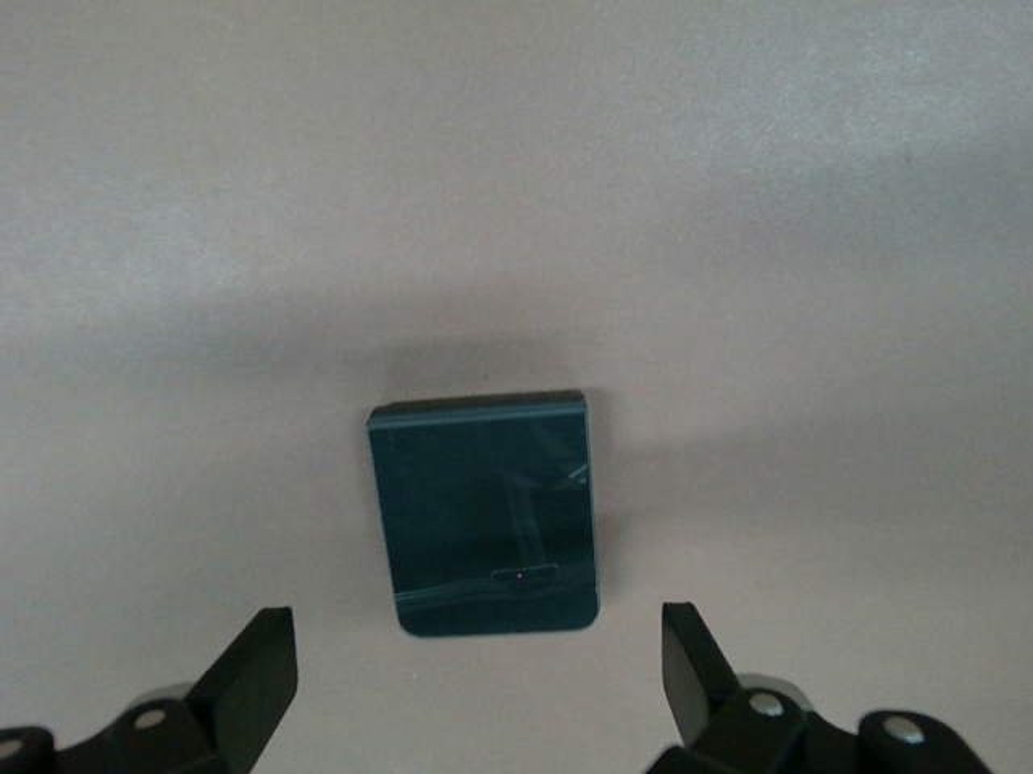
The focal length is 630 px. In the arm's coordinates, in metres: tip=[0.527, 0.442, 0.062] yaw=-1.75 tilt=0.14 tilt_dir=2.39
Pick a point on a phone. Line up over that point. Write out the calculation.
Phone: pixel (485, 516)
Going straight down, the gripper lands at: (496, 538)
Offset right in the picture ≈ -0.003 m
Offset up in the picture ≈ 0.008 m
Picture right, in the arm's axes = (cos(yaw), sin(yaw)) = (cos(-1.75), sin(-1.75)) = (-0.178, -0.984)
Picture up, in the arm's axes = (-sin(yaw), cos(yaw)) = (0.984, -0.178)
Move = offset right × picture right + offset up × picture up = -0.003 × (-0.178, -0.984) + 0.008 × (0.984, -0.178) = (0.008, 0.002) m
New position = tip + move = (0.527, 0.442) + (0.008, 0.002) = (0.535, 0.444) m
Distance to move = √(0.008² + 0.002²) = 0.008 m
Lined up before the move (within 0.02 m)? 0.008 < 0.02, so yes
